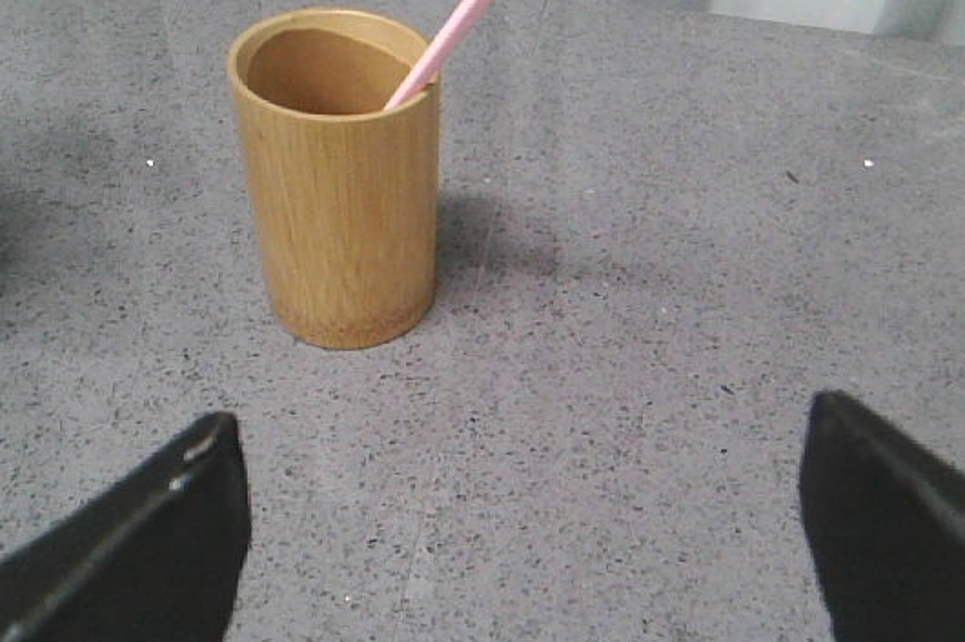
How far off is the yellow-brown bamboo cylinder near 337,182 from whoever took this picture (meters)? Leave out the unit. 0.336
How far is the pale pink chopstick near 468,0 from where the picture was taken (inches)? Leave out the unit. 12.0
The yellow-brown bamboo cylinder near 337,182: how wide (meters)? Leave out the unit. 0.075
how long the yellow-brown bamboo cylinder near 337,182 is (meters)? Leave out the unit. 0.146
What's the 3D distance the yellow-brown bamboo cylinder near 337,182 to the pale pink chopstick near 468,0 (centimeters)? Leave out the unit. 8.5
